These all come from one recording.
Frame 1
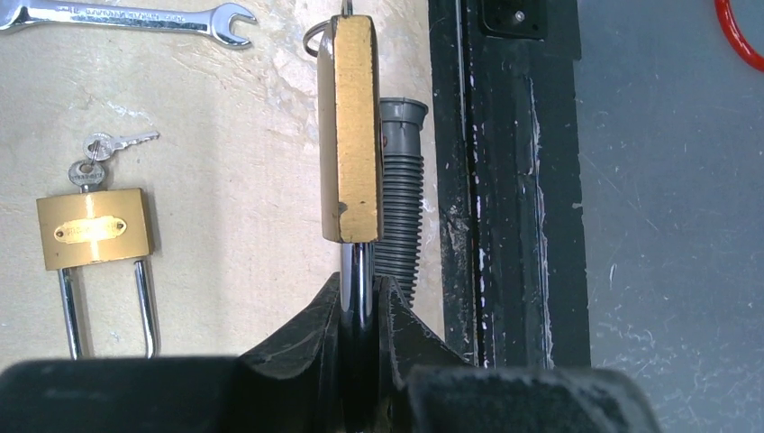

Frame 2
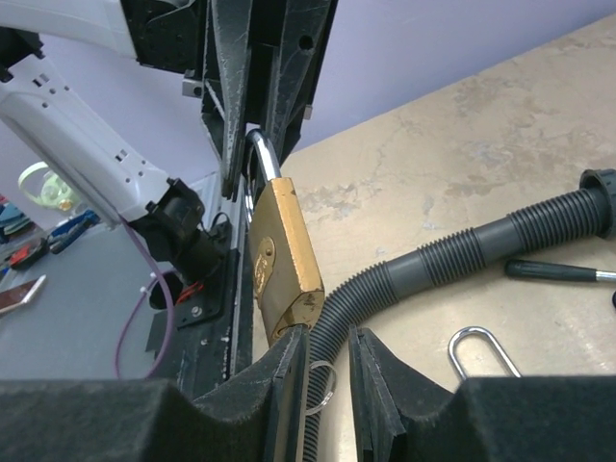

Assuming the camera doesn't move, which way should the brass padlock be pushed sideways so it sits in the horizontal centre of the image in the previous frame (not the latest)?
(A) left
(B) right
(B) right
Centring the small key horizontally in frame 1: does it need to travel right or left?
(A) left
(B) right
(B) right
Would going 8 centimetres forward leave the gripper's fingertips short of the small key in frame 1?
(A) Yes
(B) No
(A) Yes
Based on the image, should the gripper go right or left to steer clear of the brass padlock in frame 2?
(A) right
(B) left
(A) right
